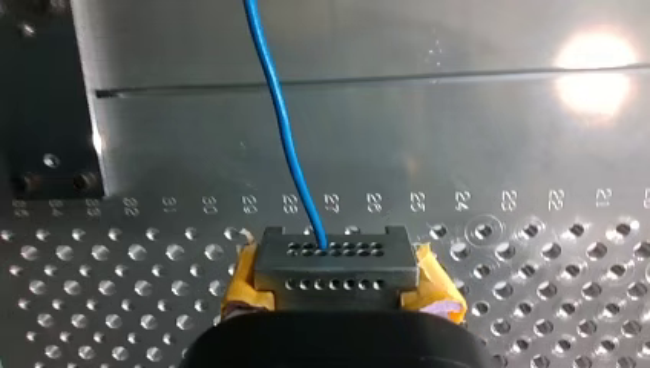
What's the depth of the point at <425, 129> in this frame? ~20.4 centimetres
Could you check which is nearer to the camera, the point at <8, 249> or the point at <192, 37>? the point at <192, 37>
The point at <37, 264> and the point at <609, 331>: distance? ~29.0 centimetres
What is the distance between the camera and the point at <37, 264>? ~24.5 centimetres
